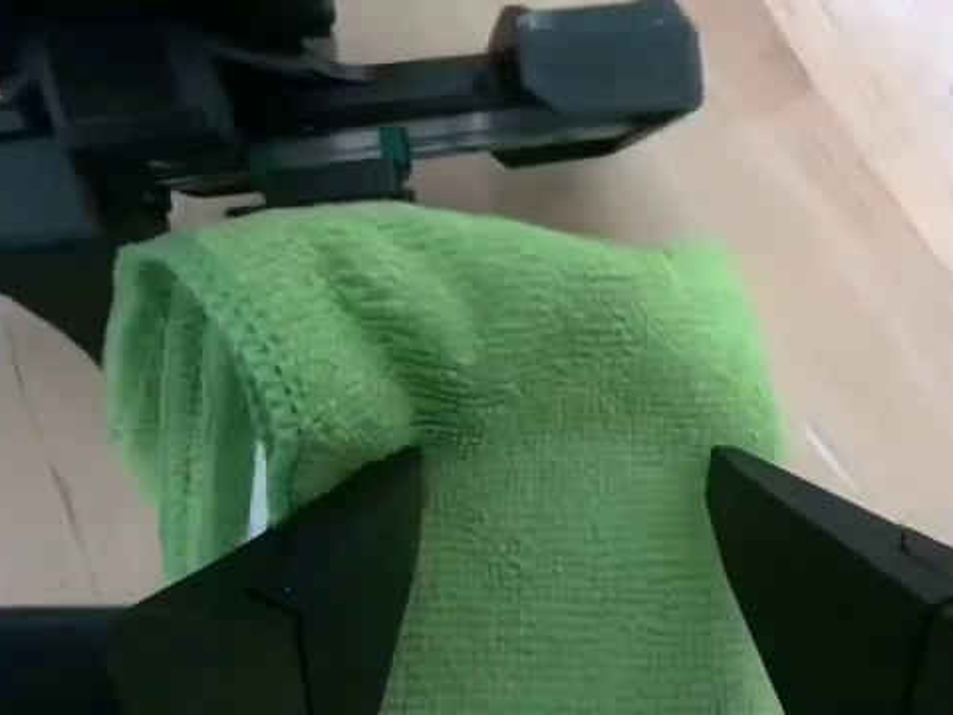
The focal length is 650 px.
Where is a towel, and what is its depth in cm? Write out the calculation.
Location: (521, 358)
Edges: (128, 458), (777, 458)
Apparent size = 777 - 128 = 649 px
Physical size ≈ 11.4 cm
Distance from the camera = focal length × physical size / apparent size = 650 × 11.4 / 649 = 11.4 cm
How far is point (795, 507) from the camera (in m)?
0.082
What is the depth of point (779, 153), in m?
0.165
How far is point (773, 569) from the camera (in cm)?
8.6
